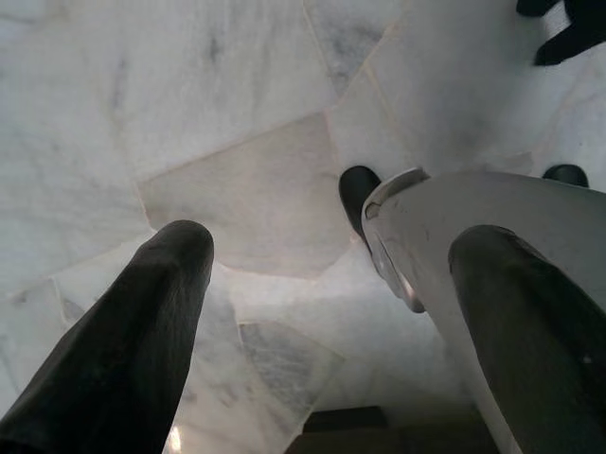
Q: What distance separates the surface at (46, 319) from the surface at (122, 25)?
A: about 53.4 cm
Q: Along the viewing direction, how far away is the surface at (113, 51)?
A: about 60.4 cm
Q: The surface at (191, 240) vs the surface at (46, 319), which is nearer the lens?
A: the surface at (191, 240)
Q: Please report the distance between the lens and the surface at (404, 161).
A: about 58.5 cm
Q: I need the actual distance from the surface at (73, 80) to the surface at (113, 51), not the on-screen one.
A: about 8.6 cm
Q: Distance of the surface at (126, 276) relative to the surface at (191, 240)?
A: about 2.1 cm
Q: Tell me if the surface at (73, 80) is nearer to the camera than 150 cm.
A: yes
Q: How much distance separates the camera from the surface at (126, 276)?
A: about 7.1 cm
